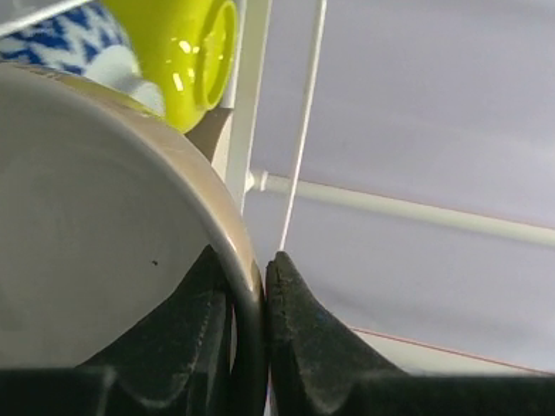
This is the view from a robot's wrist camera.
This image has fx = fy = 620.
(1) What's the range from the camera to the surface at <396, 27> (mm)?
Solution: It's 945 mm away.
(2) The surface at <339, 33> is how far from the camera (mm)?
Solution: Somewhere near 957 mm.
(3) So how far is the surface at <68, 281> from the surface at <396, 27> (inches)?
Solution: Straight line: 34.4 in.
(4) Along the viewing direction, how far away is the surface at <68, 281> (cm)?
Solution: Estimated at 16.0 cm.
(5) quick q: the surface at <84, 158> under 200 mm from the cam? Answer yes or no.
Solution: yes
